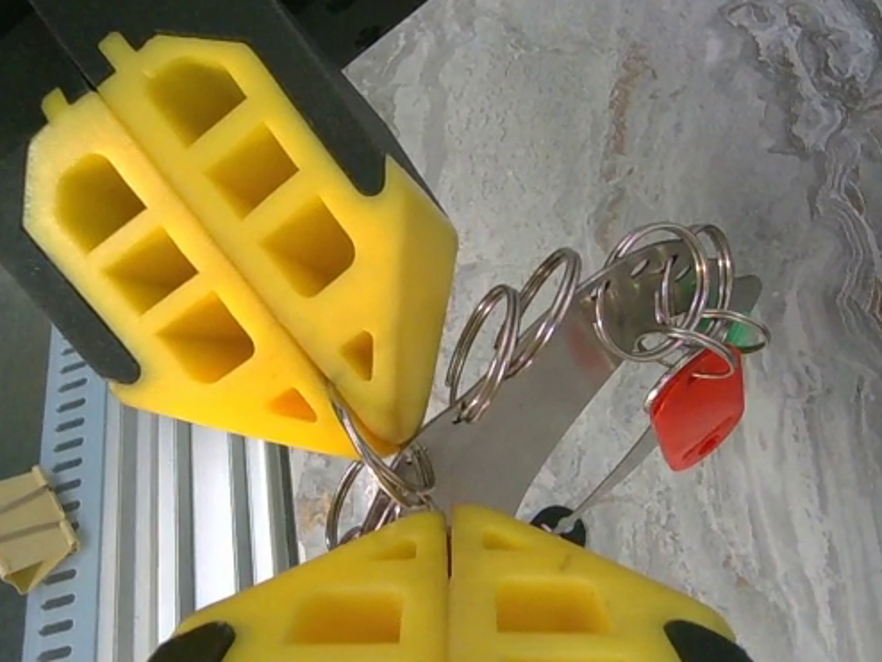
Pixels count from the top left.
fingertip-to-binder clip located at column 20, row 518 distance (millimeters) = 317
